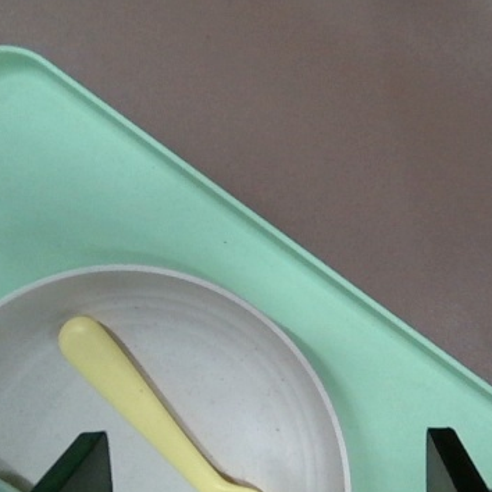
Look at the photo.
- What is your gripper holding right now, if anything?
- Nothing
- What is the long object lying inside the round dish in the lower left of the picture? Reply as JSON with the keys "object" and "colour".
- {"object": "utensil with a rounded handle", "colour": "yellow"}
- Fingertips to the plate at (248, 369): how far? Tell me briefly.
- Looks like 93 millimetres.
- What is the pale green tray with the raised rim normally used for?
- It is normally used for carrying or holding items such as dishes and food.
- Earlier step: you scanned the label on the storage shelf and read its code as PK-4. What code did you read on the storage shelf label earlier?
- The code on the storage shelf label was PK-4.
